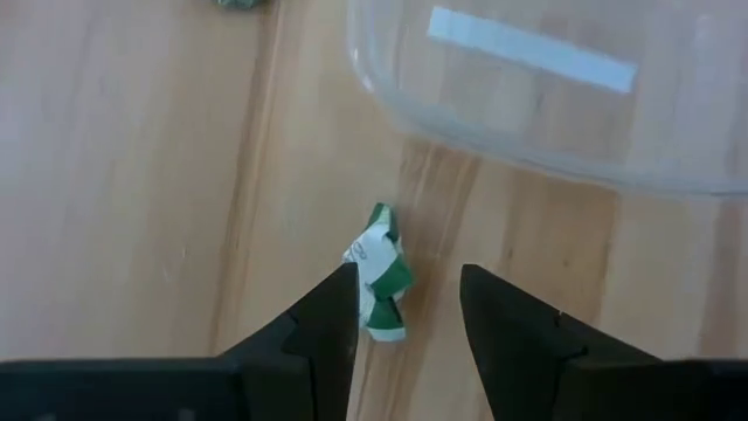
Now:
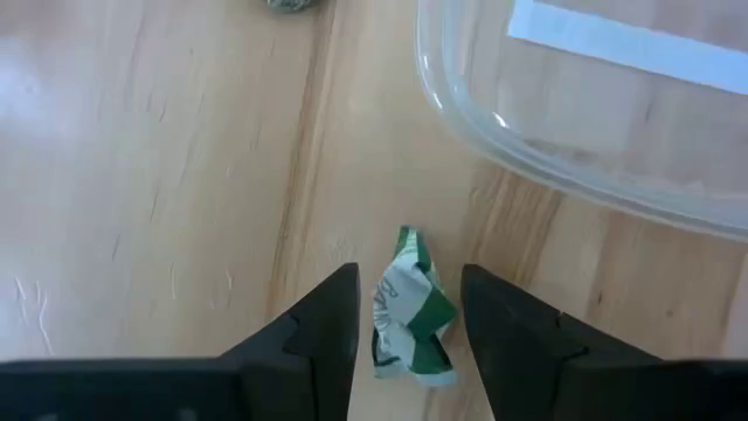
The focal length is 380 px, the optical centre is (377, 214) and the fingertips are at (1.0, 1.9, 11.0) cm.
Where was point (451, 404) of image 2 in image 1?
[388, 356]
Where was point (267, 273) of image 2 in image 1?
[220, 243]
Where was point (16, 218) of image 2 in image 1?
out of view
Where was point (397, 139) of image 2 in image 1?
[335, 123]
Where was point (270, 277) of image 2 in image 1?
[223, 246]
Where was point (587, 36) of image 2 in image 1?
[491, 38]
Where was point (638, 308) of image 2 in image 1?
[541, 261]
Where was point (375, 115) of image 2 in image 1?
[316, 102]
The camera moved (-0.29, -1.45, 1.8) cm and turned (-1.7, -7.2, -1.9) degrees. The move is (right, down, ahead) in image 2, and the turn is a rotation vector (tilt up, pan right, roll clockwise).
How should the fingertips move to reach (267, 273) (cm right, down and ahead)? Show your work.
Same point in image 1: (220, 243)
Lens distortion: small
Corrected for the turn = (220, 243) rotated by (1.7, 7.2, 1.9) degrees = (273, 226)
Parallax in y = 226 - 273 = -47 px
Pixels from centre = 226 - 214 = 12 px
Depth = (focal length * move down - pixels from centre * move ahead) / parallax = (380 * (-1.45) - 12 * 1.8) / (-47) = (-551 - 21.6) / (-47) = -572.6 / (-47) = 12.2 cm
Right of the camera = (x - centre x) * depth / focal length = (267 - 377) * 12.2 / 380 = -3.5 cm
Down from the camera = (y - centre y) * depth / focal length = (273 - 214) * 12.2 / 380 = 1.9 cm
Offset = (right, down, depth) - fingertips = (-3.5, 1.9, 12.2) - (1.0, 1.9, 11.0) = (-4.5, 0.0, 1.2) cm
Is that point where the fingertips would close? maybe
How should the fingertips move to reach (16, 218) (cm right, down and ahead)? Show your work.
Same point in image 1: out of view, so can't triangulate
Depth ≈ 12.9 cm
Right of the camera = (x - centre x) * depth / focal length = (16 - 377) * 12.9 / 380 = -12.3 cm
Down from the camera = (y - centre y) * depth / focal length = (218 - 214) * 12.9 / 380 = 0.1 cm
Offset = (right, down, depth) - fingertips = (-12.3, 0.1, 12.9) - (1.0, 1.9, 11.0) = (-13.3, -1.8, 1.9) cm
Is that point where the fingertips would close? no
